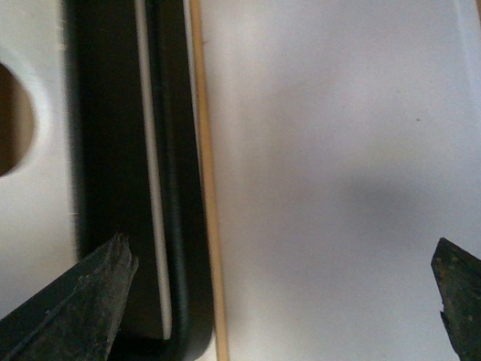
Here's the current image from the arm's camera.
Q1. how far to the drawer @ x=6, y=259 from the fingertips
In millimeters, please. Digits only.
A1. 76

